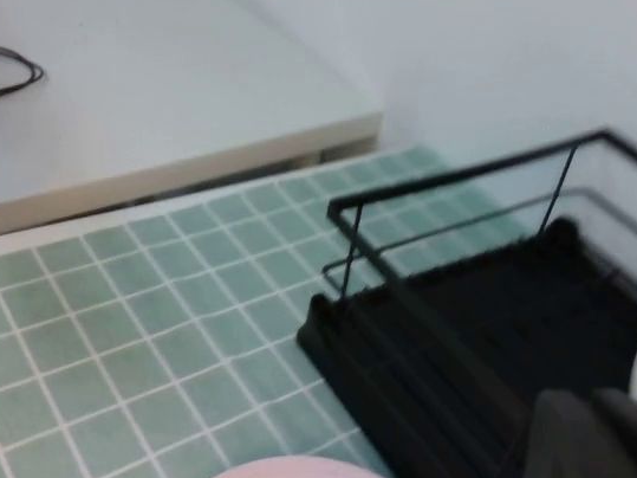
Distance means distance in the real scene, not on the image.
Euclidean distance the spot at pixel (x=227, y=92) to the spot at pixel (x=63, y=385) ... 43.9 cm
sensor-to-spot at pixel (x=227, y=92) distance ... 82.2 cm
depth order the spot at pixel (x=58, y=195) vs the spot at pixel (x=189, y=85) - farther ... the spot at pixel (x=189, y=85)
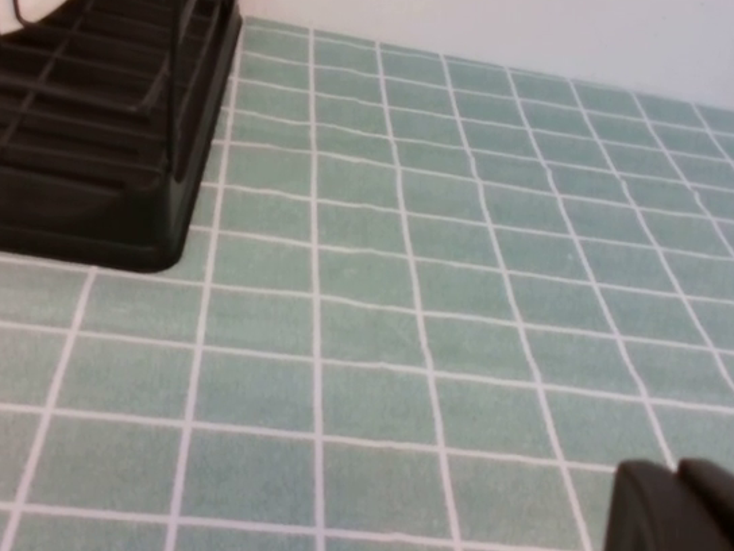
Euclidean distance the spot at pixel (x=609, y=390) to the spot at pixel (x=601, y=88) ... 30.5 cm
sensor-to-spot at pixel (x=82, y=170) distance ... 34.6 cm
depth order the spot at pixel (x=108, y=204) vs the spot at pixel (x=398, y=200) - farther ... the spot at pixel (x=398, y=200)
